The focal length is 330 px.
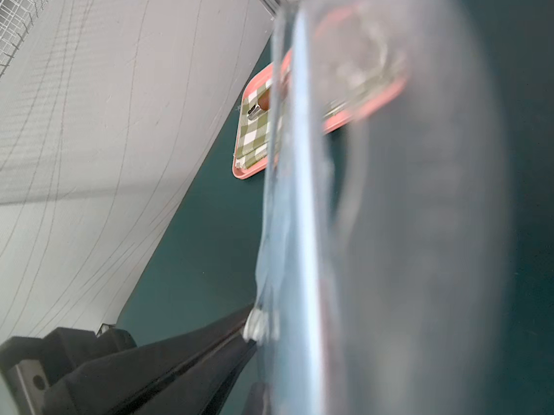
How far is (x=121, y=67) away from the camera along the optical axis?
0.56m

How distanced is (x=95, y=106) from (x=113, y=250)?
0.25 m

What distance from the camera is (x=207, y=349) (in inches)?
5.47

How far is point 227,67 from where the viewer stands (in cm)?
66.4

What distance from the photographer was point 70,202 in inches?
22.62

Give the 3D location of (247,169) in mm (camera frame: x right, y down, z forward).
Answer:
(-45, -55, 521)

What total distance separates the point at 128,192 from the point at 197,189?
12.9cm

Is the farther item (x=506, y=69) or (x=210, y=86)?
(x=210, y=86)

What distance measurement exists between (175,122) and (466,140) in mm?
499

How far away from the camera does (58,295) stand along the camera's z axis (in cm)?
61.0

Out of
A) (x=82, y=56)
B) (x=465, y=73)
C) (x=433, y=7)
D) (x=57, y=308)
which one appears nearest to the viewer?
(x=465, y=73)

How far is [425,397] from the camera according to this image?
0.827 feet

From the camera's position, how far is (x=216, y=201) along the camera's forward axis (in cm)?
57.4

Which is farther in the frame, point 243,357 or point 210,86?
point 210,86

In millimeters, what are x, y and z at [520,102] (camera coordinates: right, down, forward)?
(218, -87, 302)

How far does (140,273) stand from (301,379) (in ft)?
2.21

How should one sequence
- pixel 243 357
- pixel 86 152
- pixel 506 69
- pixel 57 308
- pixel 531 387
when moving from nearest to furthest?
pixel 243 357
pixel 531 387
pixel 506 69
pixel 86 152
pixel 57 308

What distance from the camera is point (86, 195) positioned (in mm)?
587

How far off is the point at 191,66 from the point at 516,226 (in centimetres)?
56.7

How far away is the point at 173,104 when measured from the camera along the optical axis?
24.64 inches

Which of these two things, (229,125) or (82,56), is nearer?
(82,56)

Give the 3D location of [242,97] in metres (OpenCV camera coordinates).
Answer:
(-0.065, -0.194, 0.632)

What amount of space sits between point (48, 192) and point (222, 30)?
0.42 metres
